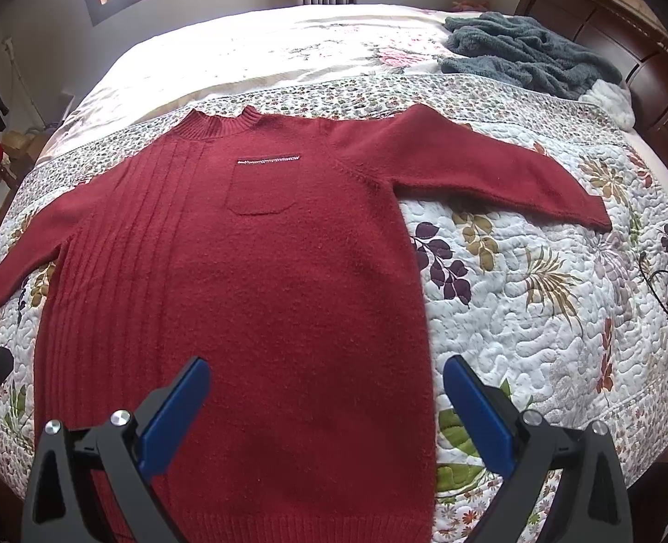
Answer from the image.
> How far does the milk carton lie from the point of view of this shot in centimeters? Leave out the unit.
No milk carton in view.
> Find the chest pocket and give the pixel.
column 260, row 192
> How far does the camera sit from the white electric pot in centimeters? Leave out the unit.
White electric pot not found.
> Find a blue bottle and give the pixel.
Not found.
> Locate a floral quilt and estimate the distance from the camera (centimeters).
column 533, row 301, 24.4cm
